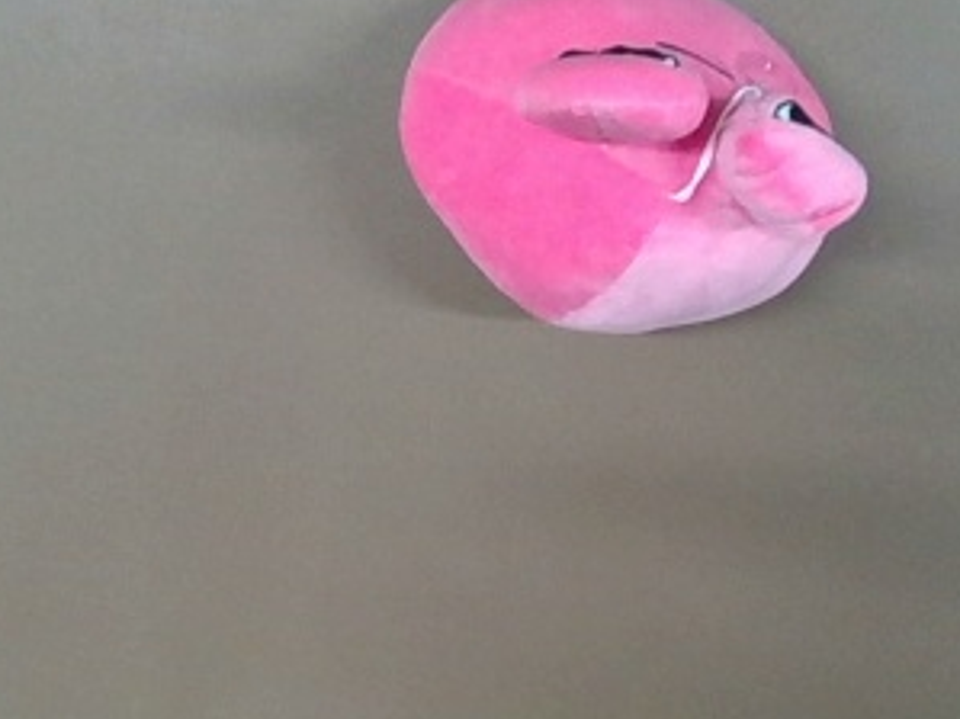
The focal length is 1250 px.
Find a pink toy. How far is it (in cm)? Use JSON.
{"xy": [621, 146], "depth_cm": 43.7}
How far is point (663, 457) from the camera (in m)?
0.628
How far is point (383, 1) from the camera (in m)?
0.578
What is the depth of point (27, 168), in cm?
61.0
